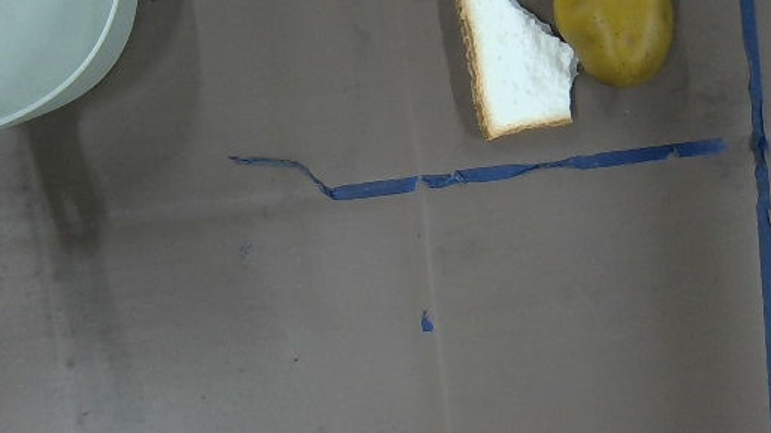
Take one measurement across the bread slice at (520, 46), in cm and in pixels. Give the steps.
True size: about 6.1 cm
Endpoints: (467, 56), (559, 39)
Size in the image = sqrt((559 - 467)^2 + (56 - 39)^2) = 94 px
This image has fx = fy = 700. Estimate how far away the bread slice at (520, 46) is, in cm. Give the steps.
Depth = focal length * true size / size in the image = 700 * 6.1 / 94 = 45.4 cm
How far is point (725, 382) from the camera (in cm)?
48.8
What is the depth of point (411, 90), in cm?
46.1
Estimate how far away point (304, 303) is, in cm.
47.1
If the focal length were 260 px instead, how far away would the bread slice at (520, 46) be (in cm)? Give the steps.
Depth = focal length * true size / size in the image = 260 * 6.1 / 94 = 16.9 cm
